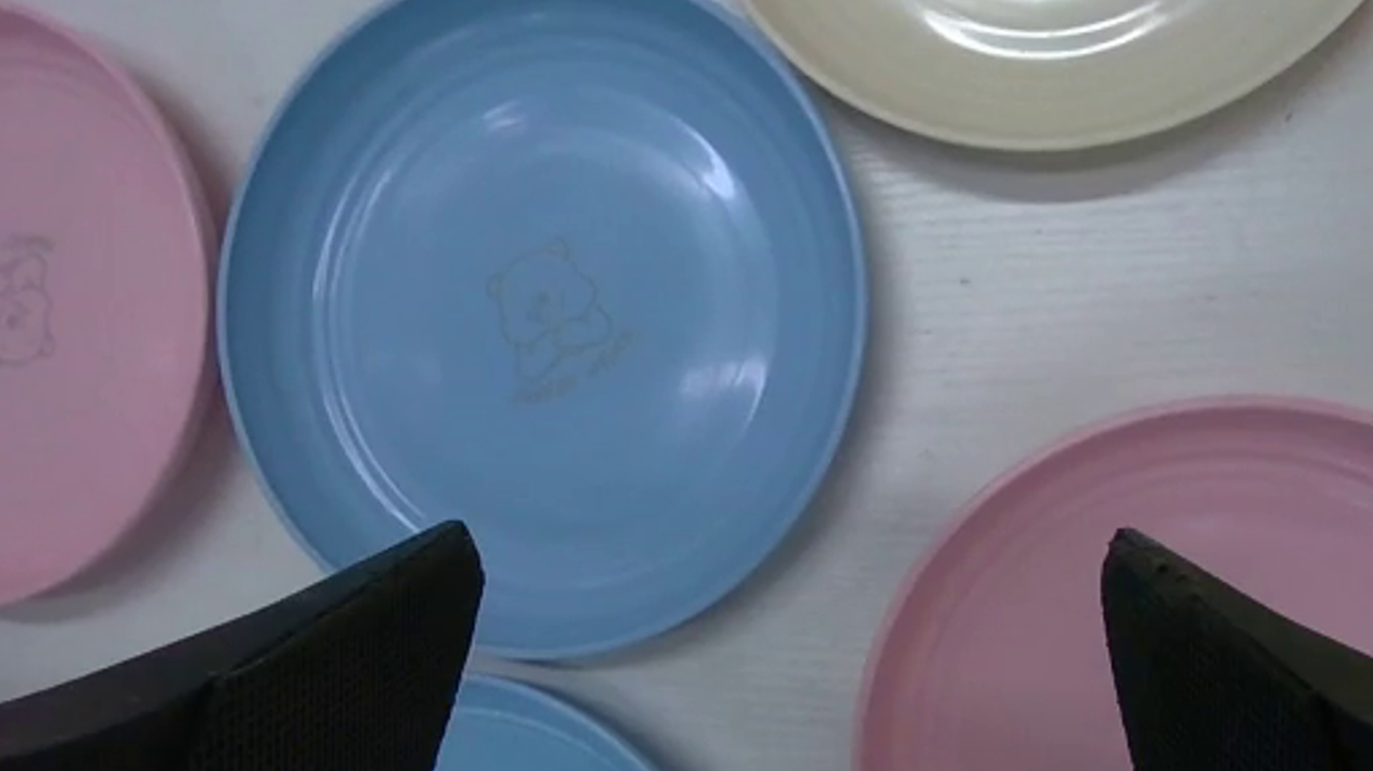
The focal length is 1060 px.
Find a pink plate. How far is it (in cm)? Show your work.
Pixel: (90, 230)
Edges: (90, 47), (90, 562)
Size in pixels = 562 - 47 = 515 px
Physical size: about 16.7 cm
Depth = focal length * physical size / size in pixels = 1060 * 16.7 / 515 = 34.4 cm
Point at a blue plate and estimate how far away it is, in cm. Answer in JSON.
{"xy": [546, 273], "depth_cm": 31.9}
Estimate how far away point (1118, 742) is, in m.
0.288
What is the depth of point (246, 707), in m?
0.091
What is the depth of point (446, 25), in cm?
31.0
